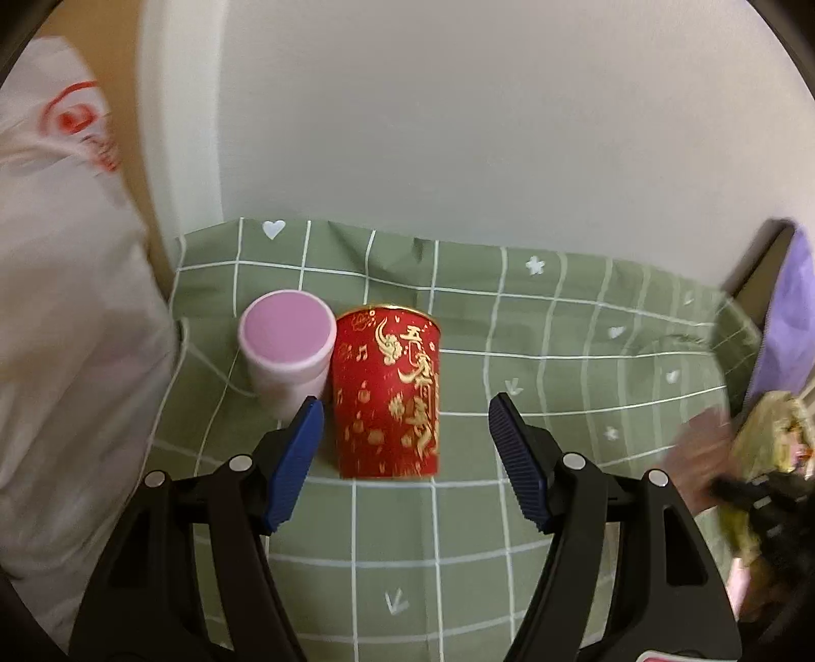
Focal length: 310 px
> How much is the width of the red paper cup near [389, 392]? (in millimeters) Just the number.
56
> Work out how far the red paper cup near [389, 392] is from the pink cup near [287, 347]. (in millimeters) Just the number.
52
